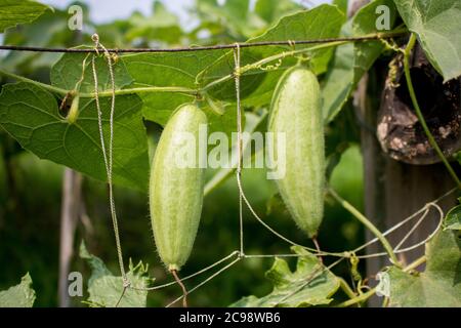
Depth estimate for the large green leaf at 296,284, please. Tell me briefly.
Estimated at 68 cm.
